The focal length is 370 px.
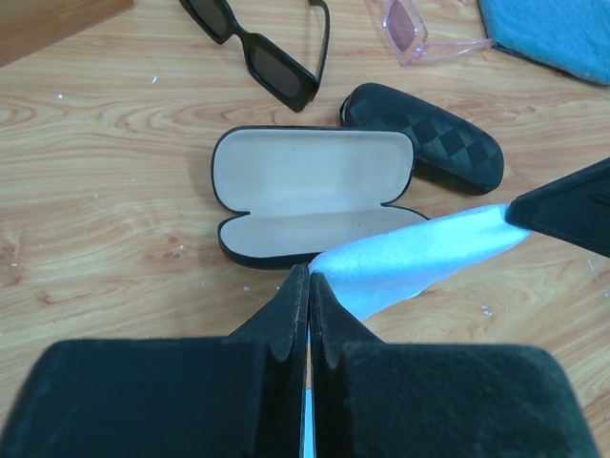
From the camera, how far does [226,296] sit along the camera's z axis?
0.813ft

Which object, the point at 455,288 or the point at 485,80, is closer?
the point at 455,288

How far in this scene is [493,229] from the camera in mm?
188

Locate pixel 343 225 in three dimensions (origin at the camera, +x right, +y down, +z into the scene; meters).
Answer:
(0.026, -0.005, 0.292)

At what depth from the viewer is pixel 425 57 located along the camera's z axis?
0.397 metres

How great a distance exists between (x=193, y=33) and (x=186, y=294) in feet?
0.719

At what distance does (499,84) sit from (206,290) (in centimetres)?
40.9

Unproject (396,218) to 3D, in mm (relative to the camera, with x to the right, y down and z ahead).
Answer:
(68, -12, 298)

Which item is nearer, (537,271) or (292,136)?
(292,136)

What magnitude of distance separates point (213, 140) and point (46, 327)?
16.3 cm

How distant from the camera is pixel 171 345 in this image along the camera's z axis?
3.4 cm

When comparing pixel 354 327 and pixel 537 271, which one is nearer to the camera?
pixel 354 327

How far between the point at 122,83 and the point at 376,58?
241 mm

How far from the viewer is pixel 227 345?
3.4 cm

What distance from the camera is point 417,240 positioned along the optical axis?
0.176 metres

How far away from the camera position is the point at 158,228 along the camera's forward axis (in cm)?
24.7

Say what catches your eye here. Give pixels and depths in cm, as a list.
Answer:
- black sunglasses (262, 52): 28.7 cm
- light blue cloth (419, 252): 17.3 cm
- pink sunglasses (408, 24): 36.0 cm
- open case (305, 191): 28.6 cm

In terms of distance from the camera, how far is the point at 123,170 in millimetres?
252
